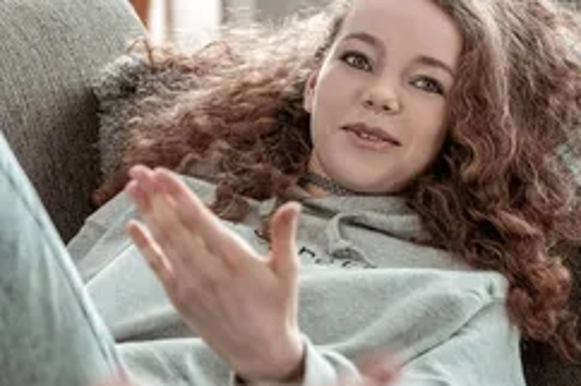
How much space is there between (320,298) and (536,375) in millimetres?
239

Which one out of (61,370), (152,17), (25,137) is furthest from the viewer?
(152,17)

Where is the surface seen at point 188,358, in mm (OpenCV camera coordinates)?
(-89, 145, 2101)

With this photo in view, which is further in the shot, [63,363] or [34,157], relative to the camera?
[34,157]

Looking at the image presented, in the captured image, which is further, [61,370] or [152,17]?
[152,17]

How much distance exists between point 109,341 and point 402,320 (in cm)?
34

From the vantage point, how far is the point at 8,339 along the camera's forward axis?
180cm

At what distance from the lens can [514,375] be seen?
2151 mm

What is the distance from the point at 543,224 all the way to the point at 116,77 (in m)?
0.50

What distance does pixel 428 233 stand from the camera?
2277mm

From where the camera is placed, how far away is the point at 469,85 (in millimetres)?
2293

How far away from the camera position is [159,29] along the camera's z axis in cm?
473

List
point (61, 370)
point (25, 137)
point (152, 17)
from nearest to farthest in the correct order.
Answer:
point (61, 370) → point (25, 137) → point (152, 17)

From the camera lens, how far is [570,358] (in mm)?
2239

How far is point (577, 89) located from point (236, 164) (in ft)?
1.13

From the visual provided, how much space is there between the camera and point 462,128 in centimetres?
228

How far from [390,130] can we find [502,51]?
14cm

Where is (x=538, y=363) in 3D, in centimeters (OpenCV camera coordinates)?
(24, 16, 226)

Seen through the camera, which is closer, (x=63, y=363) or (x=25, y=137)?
(x=63, y=363)

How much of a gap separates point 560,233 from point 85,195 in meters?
0.51

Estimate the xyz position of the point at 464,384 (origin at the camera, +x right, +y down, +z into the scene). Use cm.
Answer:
(15, 17, 207)

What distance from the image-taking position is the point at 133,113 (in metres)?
2.45

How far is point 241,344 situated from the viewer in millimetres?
1820
